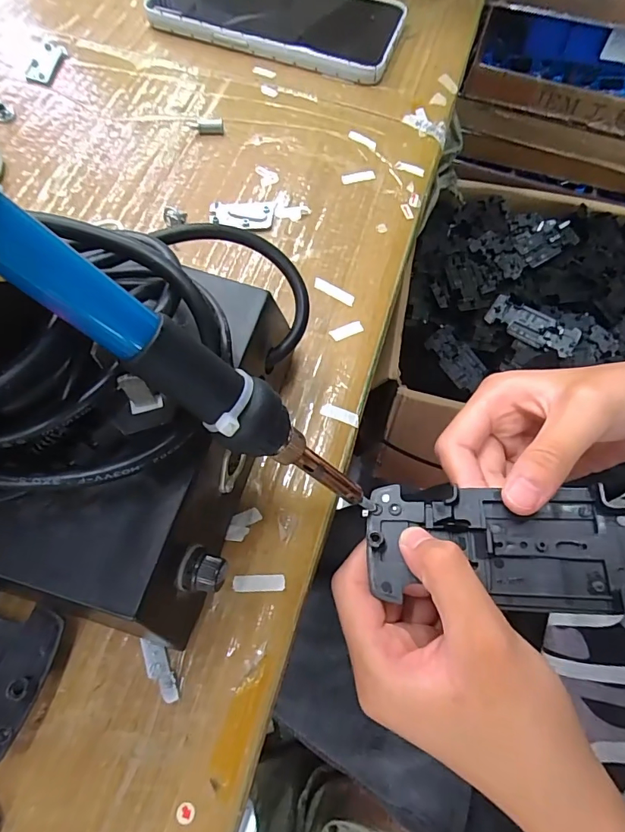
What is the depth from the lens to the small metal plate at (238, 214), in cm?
24.7
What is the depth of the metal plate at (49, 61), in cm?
28.8
